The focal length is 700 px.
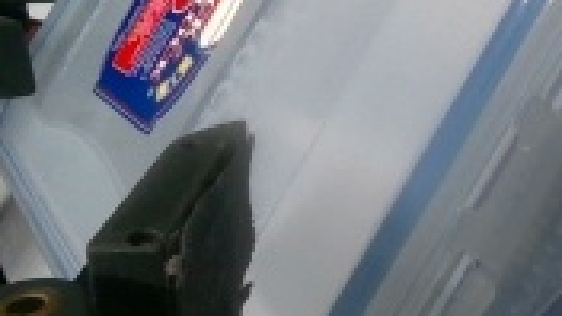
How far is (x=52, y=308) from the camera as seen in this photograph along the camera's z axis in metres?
0.071

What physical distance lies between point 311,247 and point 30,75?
0.149 metres

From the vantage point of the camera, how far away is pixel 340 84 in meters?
0.112

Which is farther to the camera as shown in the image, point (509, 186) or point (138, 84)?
point (138, 84)

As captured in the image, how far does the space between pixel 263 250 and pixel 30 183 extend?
117 mm

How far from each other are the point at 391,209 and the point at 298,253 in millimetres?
15

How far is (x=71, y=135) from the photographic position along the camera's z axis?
0.182 m

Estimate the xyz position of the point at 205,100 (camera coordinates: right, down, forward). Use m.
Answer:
(-0.014, -0.011, 0.139)

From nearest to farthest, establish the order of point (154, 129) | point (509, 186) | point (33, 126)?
point (509, 186) < point (154, 129) < point (33, 126)

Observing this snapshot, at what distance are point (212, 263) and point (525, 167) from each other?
0.044m

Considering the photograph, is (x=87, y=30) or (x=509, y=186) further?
(x=87, y=30)

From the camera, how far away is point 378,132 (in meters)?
0.100

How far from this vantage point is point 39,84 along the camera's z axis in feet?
0.698

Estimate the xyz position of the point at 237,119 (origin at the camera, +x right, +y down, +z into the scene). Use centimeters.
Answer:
(-0.7, -0.7, 12.5)

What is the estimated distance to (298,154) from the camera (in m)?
0.096

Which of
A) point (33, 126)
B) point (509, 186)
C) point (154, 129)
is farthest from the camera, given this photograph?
point (33, 126)

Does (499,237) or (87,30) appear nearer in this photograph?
(499,237)

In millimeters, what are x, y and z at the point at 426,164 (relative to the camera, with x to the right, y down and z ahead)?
(19, 1, 90)

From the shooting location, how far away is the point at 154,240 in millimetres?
71

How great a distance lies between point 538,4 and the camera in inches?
3.42

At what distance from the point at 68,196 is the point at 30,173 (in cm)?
2.8

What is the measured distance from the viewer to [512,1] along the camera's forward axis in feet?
0.294
